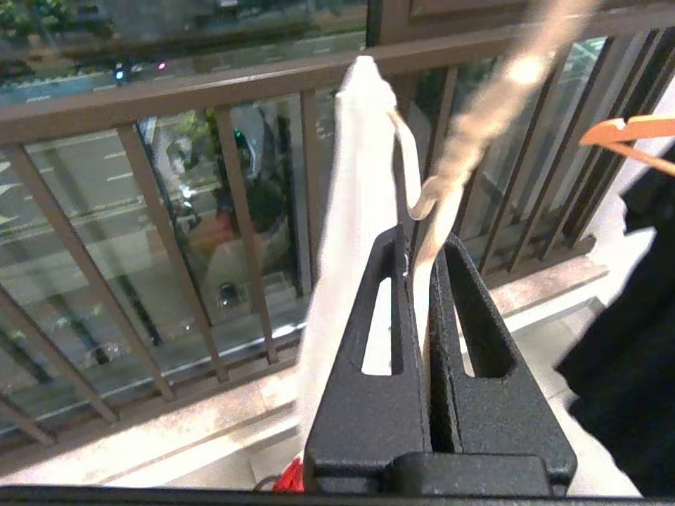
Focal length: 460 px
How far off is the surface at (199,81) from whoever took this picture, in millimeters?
about 648 millimeters
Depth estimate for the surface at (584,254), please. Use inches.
about 60.4 inches
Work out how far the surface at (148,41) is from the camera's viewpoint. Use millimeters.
about 655 millimeters
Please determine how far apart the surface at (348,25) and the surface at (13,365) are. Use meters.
about 0.888 meters
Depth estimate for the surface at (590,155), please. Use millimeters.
about 1187 millimeters
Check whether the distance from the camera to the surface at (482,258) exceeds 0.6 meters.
yes
